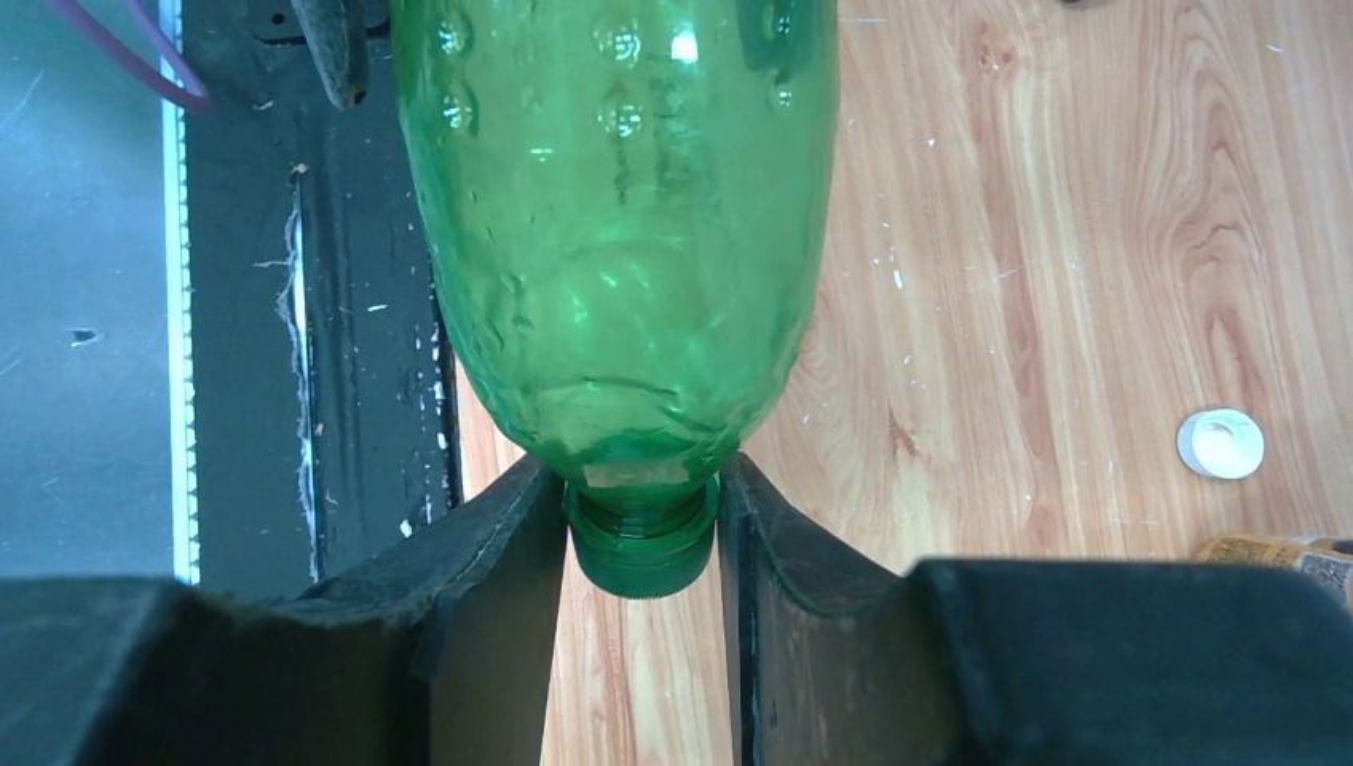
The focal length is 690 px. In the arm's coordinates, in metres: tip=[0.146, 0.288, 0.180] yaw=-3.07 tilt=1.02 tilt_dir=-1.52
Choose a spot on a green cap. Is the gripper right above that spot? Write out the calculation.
Green cap: at (635, 565)
Where the gripper would land: (642, 461)
Offset right in the picture ≈ -0.001 m
Offset up in the picture ≈ -0.019 m
Picture right, in the arm's axes = (cos(yaw), sin(yaw)) = (cos(-3.07), sin(-3.07)) = (-0.997, -0.072)
Picture up, in the arm's axes = (-sin(yaw), cos(yaw)) = (0.072, -0.997)
Move = offset right · picture right + offset up · picture up = -0.001 · (-0.997, -0.072) + (-0.019) · (0.072, -0.997) = (0.000, 0.019) m
Goal = tip + move = (0.146, 0.288) + (0.000, 0.019) = (0.146, 0.307) m
Length of the move = √(0.000² + 0.019²) = 0.019 m
Lined up (within 0.02 m)? 0.019 < 0.02, so yes
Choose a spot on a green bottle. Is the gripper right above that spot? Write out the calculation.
Green bottle: at (618, 120)
Where the gripper would land: (642, 461)
Offset right in the picture ≈ 0.000 m
Offset up in the picture ≈ 0.036 m
Picture right, in the arm's axes = (cos(yaw), sin(yaw)) = (cos(-3.07), sin(-3.07)) = (-0.997, -0.072)
Picture up, in the arm's axes = (-sin(yaw), cos(yaw)) = (0.072, -0.997)
Move = offset right · picture right + offset up · picture up = 0.000 · (-0.997, -0.072) + 0.036 · (0.072, -0.997) = (0.003, -0.036) m
Goal = tip + move = (0.146, 0.288) + (0.003, -0.036) = (0.149, 0.252) m
Length of the move = √(0.003² + (-0.036)²) = 0.036 m
Lined up (within 0.02 m)? 0.036 ≥ 0.02, so no
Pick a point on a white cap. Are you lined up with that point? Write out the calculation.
White cap: at (1219, 434)
Where the gripper would land: (642, 461)
Offset right in the picture ≈ 0.251 m
Offset up in the picture ≈ 0.012 m
Picture right, in the arm's axes = (cos(yaw), sin(yaw)) = (cos(-3.07), sin(-3.07)) = (-0.997, -0.072)
Picture up, in the arm's axes = (-sin(yaw), cos(yaw)) = (0.072, -0.997)
Move = offset right · picture right + offset up · picture up = 0.251 · (-0.997, -0.072) + 0.012 · (0.072, -0.997) = (-0.249, -0.030) m
Goal = tip + move = (0.146, 0.288) + (-0.249, -0.030) = (-0.103, 0.258) m
Length of the move = √((-0.249)² + (-0.030)²) = 0.251 m
Lined up (within 0.02 m)? 0.251 ≥ 0.02, so no
